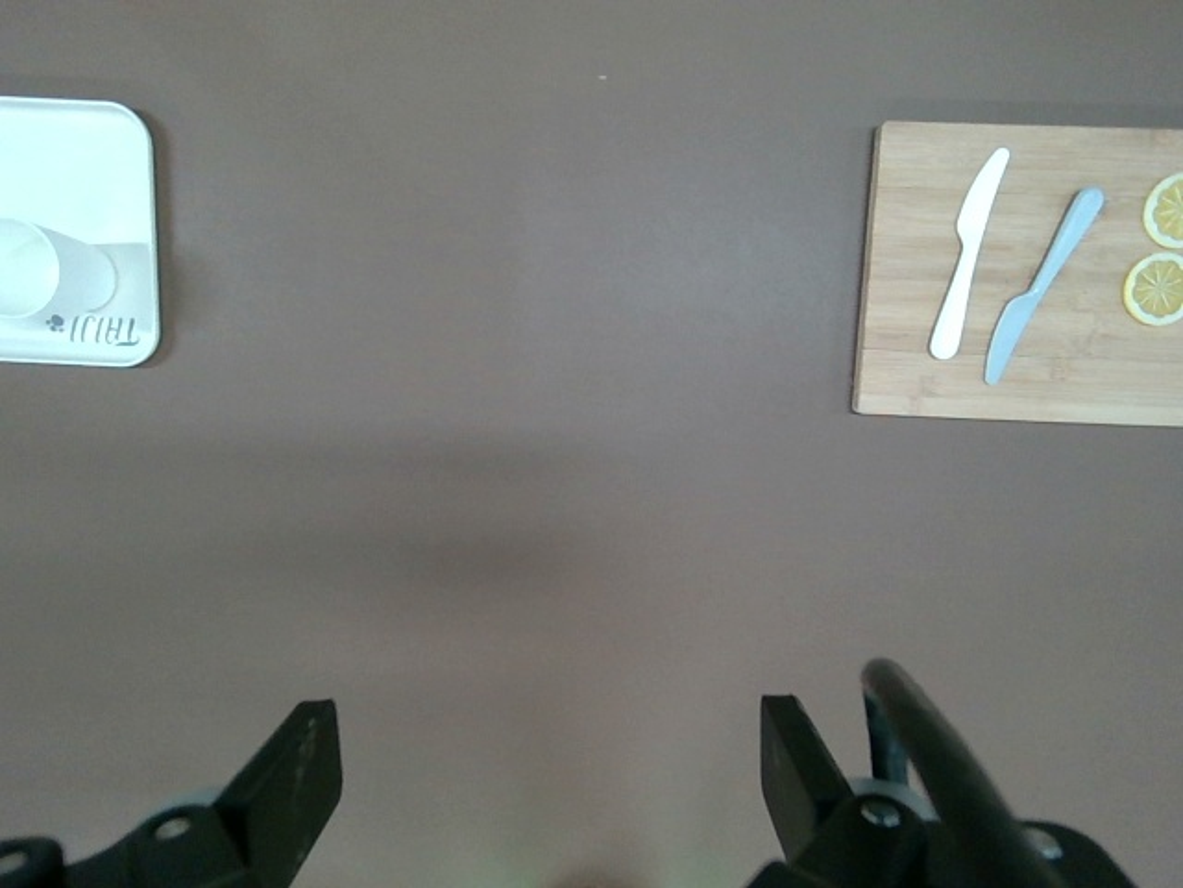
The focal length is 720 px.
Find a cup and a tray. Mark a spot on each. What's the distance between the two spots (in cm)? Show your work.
Cup: pixel (47, 274), depth: about 62.0 cm
Tray: pixel (84, 158), depth: about 60.3 cm
Offset in the image plane: about 10.5 cm
Depth offset = 62.0 - 60.3 = 1.7 cm
Distance = sqrt(offset in the image plane^2 + depth offset^2) = sqrt(10.5^2 + 1.7^2) = 10.6 cm
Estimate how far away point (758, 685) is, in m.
0.66
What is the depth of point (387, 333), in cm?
62.2
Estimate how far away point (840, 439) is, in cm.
62.2
